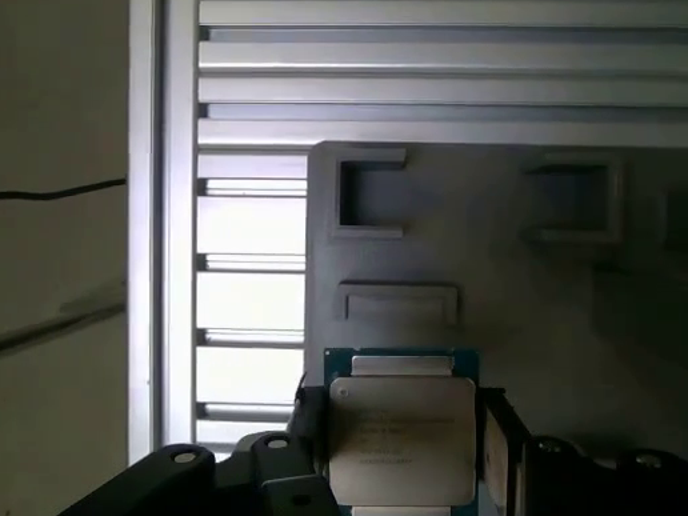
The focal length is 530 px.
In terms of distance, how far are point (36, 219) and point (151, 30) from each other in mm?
1014

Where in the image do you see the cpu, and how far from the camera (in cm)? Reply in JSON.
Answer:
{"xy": [402, 443], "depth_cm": 15.3}

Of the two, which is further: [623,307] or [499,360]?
[499,360]

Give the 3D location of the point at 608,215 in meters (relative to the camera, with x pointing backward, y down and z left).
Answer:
(-0.221, -0.018, -0.113)

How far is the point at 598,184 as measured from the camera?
0.758ft

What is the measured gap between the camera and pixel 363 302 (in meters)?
0.258

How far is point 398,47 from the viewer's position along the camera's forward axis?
0.871ft

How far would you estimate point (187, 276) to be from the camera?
0.280m

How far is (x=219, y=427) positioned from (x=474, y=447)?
17.2cm

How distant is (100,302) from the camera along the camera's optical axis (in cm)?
112.3

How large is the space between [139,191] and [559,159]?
0.681ft

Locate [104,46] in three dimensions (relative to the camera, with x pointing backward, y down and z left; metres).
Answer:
(-1.091, -0.441, 0.497)

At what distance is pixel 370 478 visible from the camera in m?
0.154

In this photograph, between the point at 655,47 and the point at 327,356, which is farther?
the point at 655,47

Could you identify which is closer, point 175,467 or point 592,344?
point 175,467

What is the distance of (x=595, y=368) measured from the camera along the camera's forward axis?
0.263 metres

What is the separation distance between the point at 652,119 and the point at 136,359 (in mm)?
295

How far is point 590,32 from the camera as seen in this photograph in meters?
0.258
